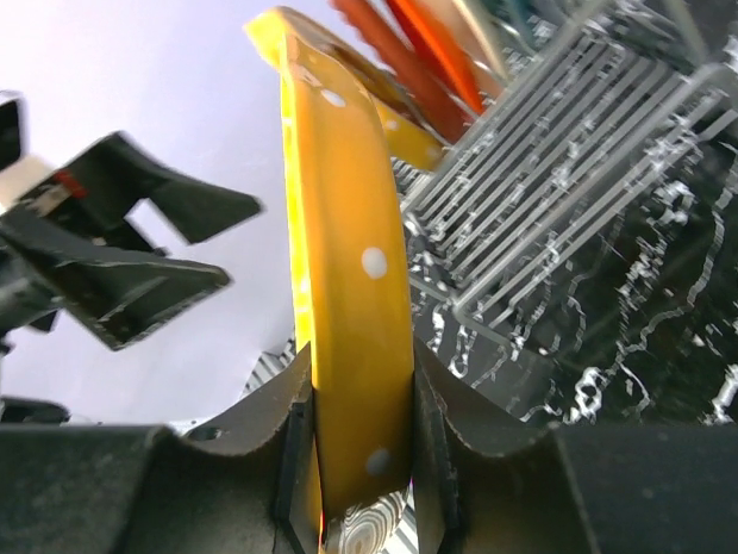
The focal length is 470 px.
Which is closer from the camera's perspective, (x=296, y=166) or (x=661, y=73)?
(x=296, y=166)

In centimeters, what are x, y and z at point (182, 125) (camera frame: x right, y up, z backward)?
(-30.6, 24.8, -76.4)

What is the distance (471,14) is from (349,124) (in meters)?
0.253

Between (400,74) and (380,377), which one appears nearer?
(380,377)

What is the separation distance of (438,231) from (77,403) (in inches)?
26.60

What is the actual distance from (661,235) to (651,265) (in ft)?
0.098

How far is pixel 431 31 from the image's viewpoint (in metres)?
0.323

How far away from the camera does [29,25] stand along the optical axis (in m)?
0.636

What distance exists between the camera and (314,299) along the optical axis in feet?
0.326

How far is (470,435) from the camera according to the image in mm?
67

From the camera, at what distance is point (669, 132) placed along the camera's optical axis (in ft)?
1.502

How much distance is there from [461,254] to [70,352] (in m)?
0.653

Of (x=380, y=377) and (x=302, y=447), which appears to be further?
(x=380, y=377)

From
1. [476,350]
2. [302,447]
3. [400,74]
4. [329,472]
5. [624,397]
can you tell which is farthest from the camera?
[476,350]

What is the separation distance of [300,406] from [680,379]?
1.288 feet

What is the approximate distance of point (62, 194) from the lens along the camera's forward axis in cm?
30.6

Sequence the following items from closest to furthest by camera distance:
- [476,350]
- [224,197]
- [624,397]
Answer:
[224,197], [624,397], [476,350]

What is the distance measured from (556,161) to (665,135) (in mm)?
119

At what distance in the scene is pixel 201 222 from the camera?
0.370 m

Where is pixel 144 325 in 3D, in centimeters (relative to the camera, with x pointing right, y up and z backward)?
(-14.3, -3.1, -29.6)

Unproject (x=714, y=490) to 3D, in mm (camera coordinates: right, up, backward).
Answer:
(23, -14, -30)

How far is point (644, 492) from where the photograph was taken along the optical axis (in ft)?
0.099

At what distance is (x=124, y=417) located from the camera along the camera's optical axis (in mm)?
842
